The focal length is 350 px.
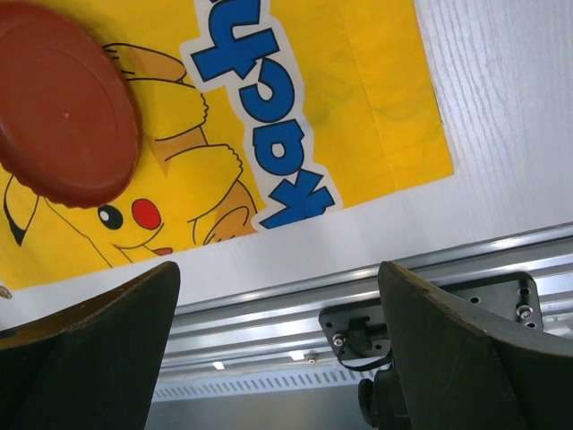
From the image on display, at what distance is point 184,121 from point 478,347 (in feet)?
0.910

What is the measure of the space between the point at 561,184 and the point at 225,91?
10.57 inches

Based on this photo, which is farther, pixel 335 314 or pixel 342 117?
pixel 335 314

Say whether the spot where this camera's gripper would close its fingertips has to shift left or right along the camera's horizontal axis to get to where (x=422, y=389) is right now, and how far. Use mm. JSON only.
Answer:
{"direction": "right", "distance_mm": 44}

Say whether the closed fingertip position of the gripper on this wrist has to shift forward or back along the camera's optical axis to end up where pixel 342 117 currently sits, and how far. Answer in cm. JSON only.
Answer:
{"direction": "forward", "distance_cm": 12.1}

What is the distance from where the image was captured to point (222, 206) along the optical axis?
33.0 cm

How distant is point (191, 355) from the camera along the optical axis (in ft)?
1.485

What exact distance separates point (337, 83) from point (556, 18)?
0.139 m

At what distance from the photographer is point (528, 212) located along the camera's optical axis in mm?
278

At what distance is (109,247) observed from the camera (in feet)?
1.272

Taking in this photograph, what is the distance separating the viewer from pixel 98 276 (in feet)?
1.366

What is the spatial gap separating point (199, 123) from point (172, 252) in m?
0.148

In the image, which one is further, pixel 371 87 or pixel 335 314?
pixel 335 314

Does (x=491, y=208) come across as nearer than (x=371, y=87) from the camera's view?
No

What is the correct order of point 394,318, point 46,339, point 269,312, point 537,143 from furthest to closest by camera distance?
1. point 269,312
2. point 537,143
3. point 394,318
4. point 46,339

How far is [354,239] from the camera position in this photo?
32.1 cm

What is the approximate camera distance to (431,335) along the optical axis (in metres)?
0.097

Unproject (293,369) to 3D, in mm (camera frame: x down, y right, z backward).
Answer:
(182, 8, -419)

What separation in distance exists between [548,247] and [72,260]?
489 millimetres

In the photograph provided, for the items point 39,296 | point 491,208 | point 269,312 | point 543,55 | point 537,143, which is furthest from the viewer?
point 39,296

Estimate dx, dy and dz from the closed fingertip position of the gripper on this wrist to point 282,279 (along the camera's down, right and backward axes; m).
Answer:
(0.043, 0.000, -0.213)

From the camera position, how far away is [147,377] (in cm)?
11.3

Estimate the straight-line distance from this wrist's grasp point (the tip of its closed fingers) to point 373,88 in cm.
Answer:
17.0

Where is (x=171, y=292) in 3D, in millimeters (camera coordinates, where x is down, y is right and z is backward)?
(29, -45, -137)

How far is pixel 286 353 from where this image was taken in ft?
1.349

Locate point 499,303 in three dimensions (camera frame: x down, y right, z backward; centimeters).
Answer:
(7.7, 19.3, -31.6)

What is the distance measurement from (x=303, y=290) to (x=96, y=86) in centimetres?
26.9
